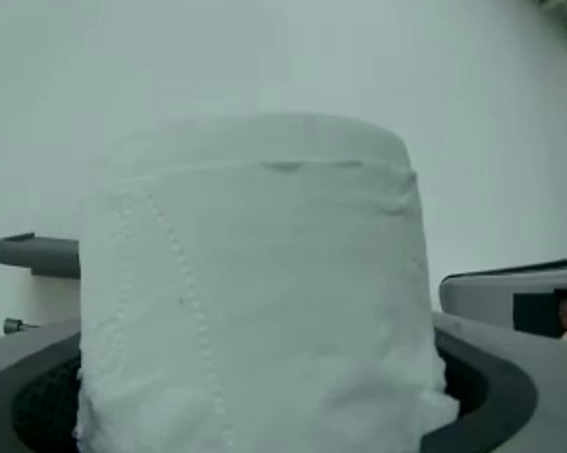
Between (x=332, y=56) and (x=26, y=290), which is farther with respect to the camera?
(x=332, y=56)

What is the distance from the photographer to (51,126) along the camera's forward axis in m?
0.278

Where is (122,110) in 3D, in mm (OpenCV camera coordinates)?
(-204, -142, 315)

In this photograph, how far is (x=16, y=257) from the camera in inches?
7.74

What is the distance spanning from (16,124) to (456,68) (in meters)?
0.942

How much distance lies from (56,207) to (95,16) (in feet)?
0.888

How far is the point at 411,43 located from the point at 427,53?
0.056m

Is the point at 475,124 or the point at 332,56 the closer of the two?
the point at 332,56

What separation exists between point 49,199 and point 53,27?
0.240 meters

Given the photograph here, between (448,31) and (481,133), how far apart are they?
31.3 cm

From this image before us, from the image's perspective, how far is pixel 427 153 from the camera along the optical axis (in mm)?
558

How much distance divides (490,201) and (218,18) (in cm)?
75.0

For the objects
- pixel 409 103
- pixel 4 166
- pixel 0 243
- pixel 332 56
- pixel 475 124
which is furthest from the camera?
pixel 475 124

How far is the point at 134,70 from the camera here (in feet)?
1.041

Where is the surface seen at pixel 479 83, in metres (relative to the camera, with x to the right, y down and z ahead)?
(0.588, -0.395, 0.713)

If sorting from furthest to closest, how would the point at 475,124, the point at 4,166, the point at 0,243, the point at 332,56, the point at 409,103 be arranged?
the point at 475,124, the point at 409,103, the point at 332,56, the point at 4,166, the point at 0,243

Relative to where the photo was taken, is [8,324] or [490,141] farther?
[490,141]

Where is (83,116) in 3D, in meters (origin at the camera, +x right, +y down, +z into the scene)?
(-0.248, -0.130, 0.295)

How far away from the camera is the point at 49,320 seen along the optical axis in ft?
0.939

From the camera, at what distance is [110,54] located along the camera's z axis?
0.302 m

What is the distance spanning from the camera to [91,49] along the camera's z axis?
0.291 meters

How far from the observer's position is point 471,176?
0.636m

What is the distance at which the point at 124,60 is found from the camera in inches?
12.24
